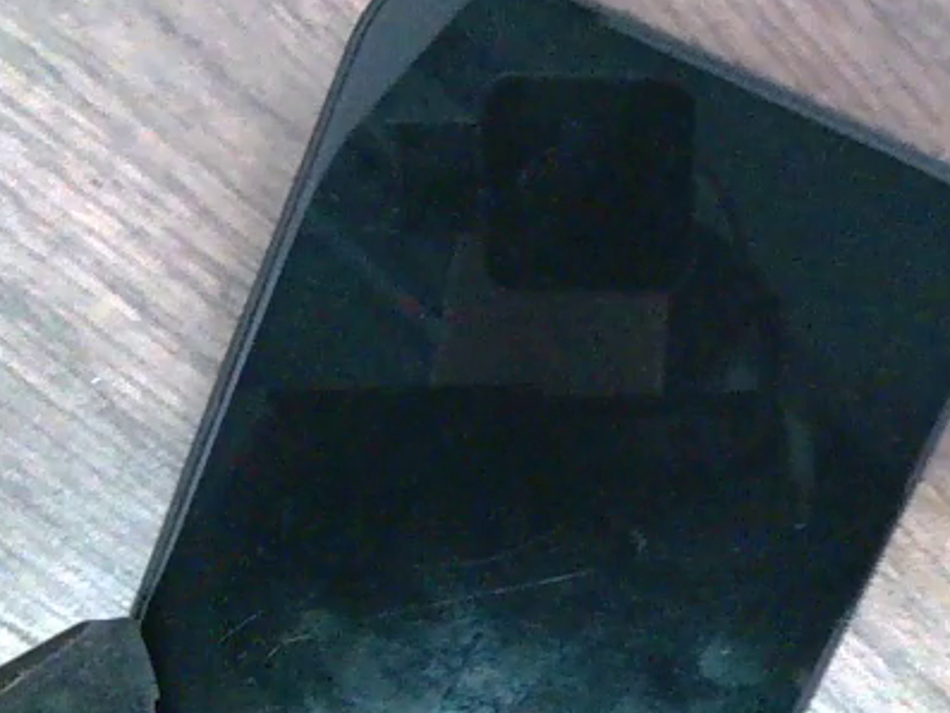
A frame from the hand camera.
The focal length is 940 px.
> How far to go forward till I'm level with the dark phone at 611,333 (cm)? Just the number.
1.6
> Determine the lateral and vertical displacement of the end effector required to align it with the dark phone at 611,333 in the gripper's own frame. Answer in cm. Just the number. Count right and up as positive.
(0.2, 3.1)
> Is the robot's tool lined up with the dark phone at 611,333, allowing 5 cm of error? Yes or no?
yes
